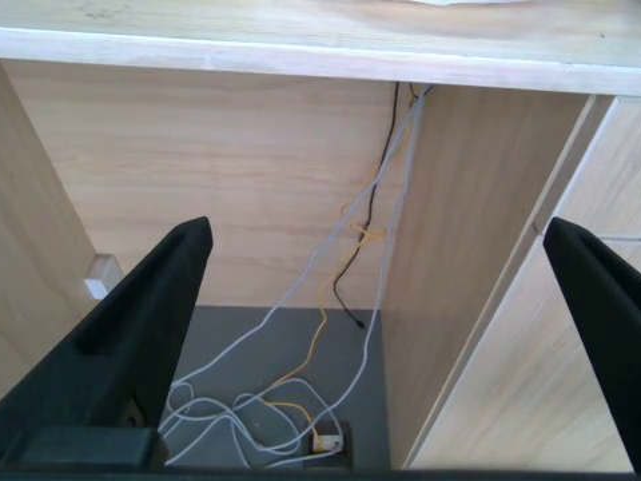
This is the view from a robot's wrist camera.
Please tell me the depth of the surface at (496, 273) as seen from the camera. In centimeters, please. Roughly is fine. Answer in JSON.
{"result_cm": 44}
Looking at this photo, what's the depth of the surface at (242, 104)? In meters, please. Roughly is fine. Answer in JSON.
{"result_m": 0.86}
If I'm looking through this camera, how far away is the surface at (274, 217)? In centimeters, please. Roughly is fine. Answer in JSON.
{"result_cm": 105}
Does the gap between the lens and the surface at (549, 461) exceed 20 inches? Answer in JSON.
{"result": true}
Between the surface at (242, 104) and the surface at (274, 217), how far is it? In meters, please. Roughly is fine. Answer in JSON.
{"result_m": 0.28}
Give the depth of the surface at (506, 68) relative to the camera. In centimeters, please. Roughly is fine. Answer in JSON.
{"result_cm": 25}
